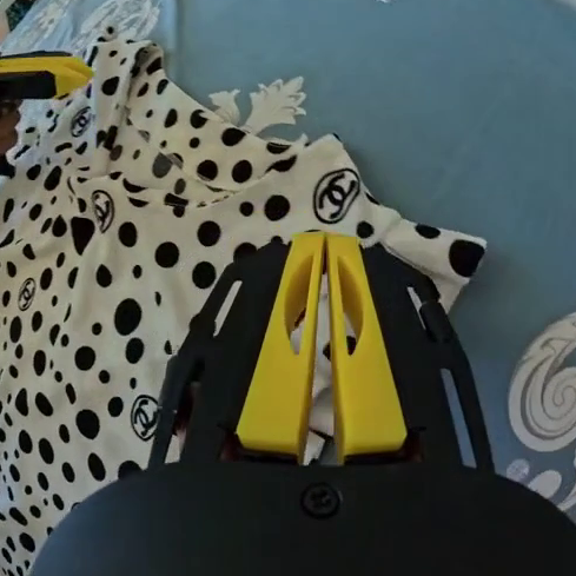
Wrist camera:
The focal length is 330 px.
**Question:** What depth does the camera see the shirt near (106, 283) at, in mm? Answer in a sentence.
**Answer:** Along the camera's viewing axis, the shirt near (106, 283) is 292mm out.

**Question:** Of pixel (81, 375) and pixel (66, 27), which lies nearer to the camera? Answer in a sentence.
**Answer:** In the depth comparison of pixel (81, 375) and pixel (66, 27), the closer one is pixel (81, 375).

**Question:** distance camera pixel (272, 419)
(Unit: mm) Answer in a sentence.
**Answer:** The distance between the camera and pixel (272, 419) comes out to 67mm.

